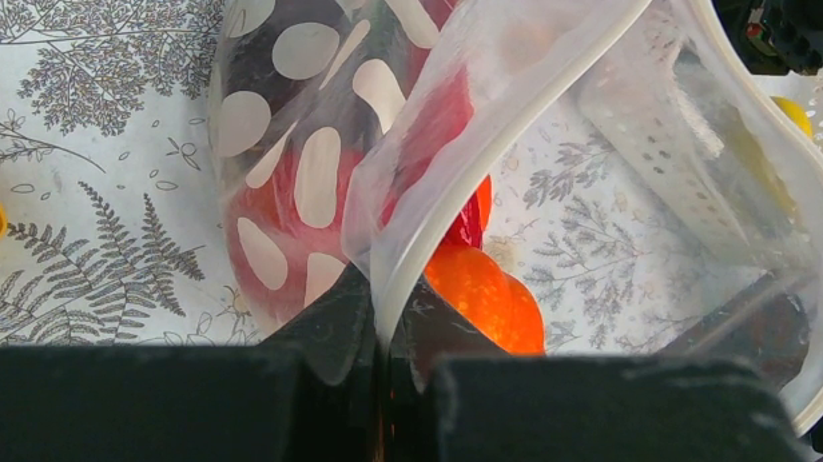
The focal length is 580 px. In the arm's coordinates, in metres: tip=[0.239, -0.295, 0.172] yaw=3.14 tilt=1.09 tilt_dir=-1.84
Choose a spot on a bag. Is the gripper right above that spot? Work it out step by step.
Bag: pixel (683, 223)
Spot straight below the gripper: (241, 261)
Error right in the image ≈ 0.336 m
Error up in the image ≈ 0.033 m
Image right, in the arm's axes = (cos(yaw), sin(yaw)) = (cos(3.14), sin(3.14)) = (-1.000, 0.002)
Image up, in the arm's axes = (-sin(yaw), cos(yaw)) = (-0.002, -1.000)
Move = error right × image right + error up × image up = 0.336 × (-1.000, 0.002) + 0.033 × (-0.002, -1.000) = (-0.336, -0.032) m
Target = tip + move = (0.239, -0.295) + (-0.336, -0.032) = (-0.097, -0.327) m
Length of the move = √((-0.336)² + (-0.032)²) = 0.338 m
Lined up (within 0.02 m)? 0.338 ≥ 0.02, so no
